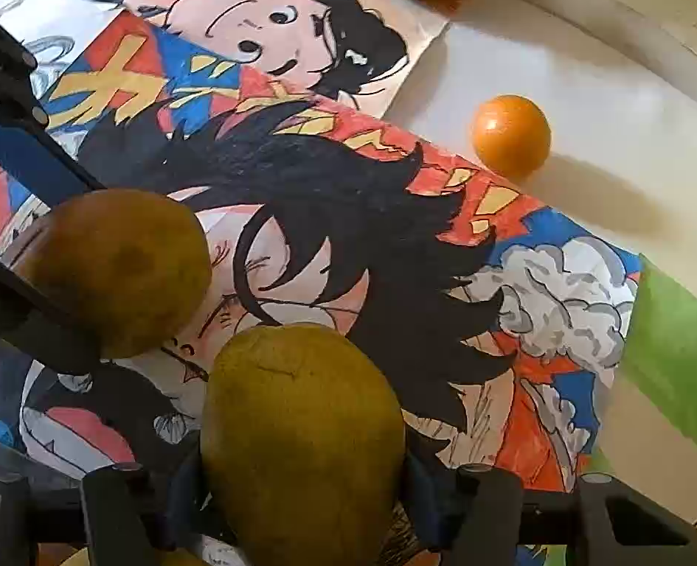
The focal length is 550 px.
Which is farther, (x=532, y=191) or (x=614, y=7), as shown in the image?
(x=614, y=7)

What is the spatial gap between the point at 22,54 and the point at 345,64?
0.466 ft

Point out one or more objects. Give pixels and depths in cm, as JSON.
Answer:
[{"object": "green pear", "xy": [304, 454], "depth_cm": 10.9}]

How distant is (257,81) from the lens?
0.23m

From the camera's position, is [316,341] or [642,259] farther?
[642,259]

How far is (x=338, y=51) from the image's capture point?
0.24 m

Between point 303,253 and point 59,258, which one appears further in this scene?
point 303,253

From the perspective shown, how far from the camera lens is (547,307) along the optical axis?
197 mm

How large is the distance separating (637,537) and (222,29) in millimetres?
262

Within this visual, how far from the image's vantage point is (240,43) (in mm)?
242

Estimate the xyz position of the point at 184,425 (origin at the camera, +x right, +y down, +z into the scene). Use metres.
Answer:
(-0.052, 0.045, 0.166)

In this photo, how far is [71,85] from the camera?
21.6cm

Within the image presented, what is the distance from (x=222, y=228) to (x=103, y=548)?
14.6 cm

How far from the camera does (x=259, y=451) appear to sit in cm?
11.0

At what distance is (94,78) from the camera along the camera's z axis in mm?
219

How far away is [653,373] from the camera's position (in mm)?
189

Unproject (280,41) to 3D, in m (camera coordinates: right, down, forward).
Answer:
(-0.031, -0.116, 0.245)

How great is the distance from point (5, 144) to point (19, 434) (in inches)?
3.82
